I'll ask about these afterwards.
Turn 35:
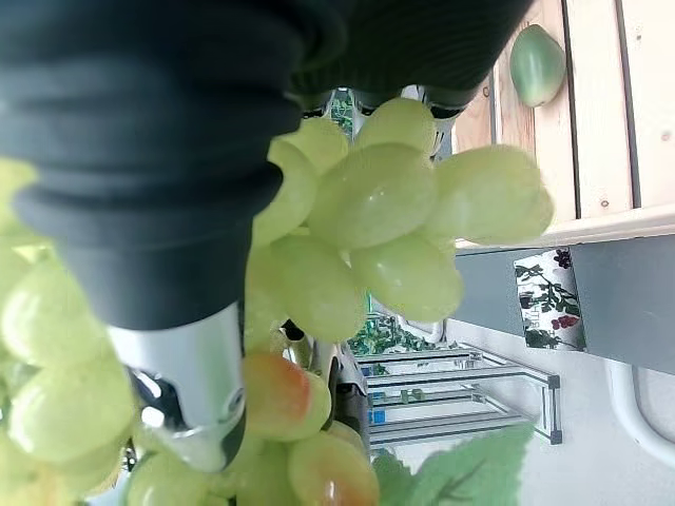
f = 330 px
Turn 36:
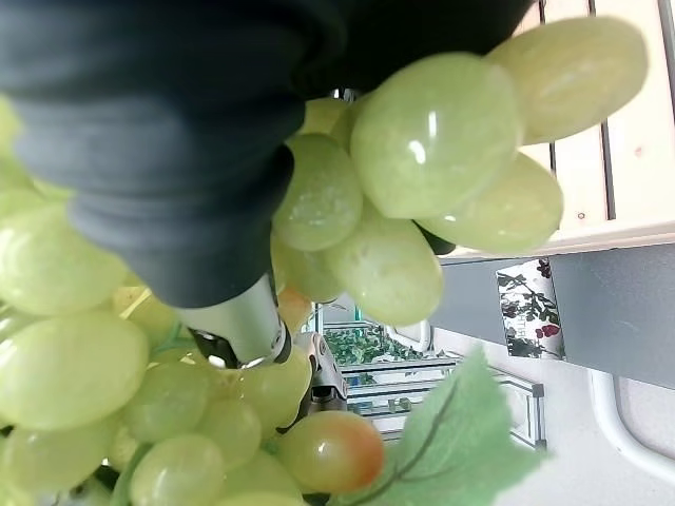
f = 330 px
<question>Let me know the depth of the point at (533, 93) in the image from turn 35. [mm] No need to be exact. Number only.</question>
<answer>420</answer>
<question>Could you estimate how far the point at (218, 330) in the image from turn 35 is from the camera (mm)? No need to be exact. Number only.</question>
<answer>66</answer>
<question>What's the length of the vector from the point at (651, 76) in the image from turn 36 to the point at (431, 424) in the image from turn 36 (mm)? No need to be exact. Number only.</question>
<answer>412</answer>
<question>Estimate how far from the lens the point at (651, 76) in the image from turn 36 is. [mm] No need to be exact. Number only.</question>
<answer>316</answer>
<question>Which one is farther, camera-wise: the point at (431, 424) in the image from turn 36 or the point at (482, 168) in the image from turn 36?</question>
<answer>point at (431, 424) in the image from turn 36</answer>
